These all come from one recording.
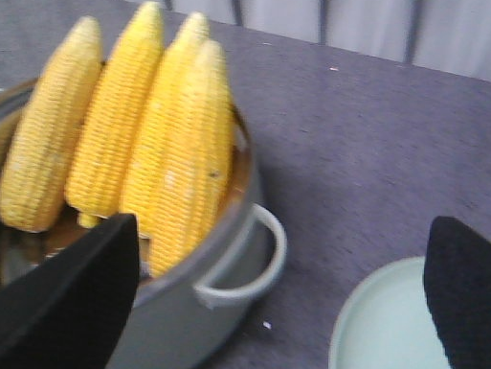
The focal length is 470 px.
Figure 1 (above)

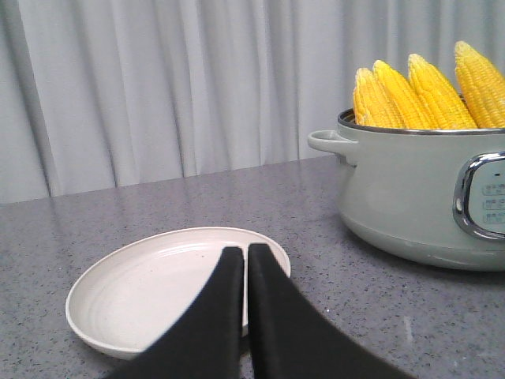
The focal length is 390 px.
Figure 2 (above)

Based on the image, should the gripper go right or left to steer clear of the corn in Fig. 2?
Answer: left
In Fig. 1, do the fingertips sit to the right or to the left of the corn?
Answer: right
